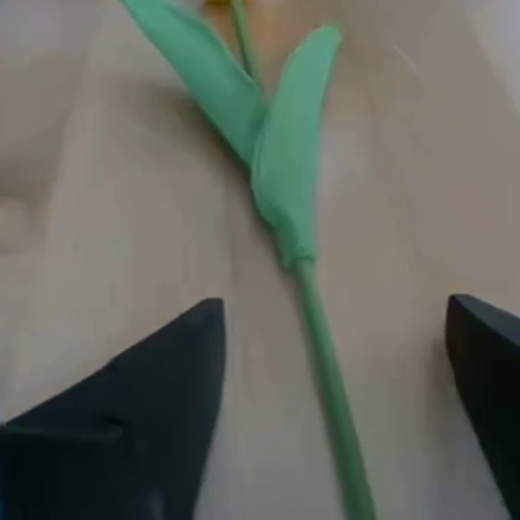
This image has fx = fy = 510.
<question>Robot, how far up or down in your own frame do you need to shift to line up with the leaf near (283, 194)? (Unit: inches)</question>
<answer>Offset is 0.9 in up.</answer>
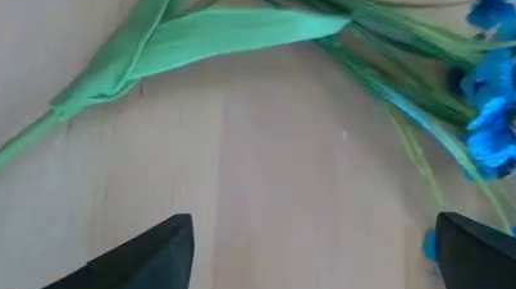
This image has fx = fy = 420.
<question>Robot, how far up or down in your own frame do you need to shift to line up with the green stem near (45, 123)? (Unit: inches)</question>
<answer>Offset is 0.7 in up.</answer>
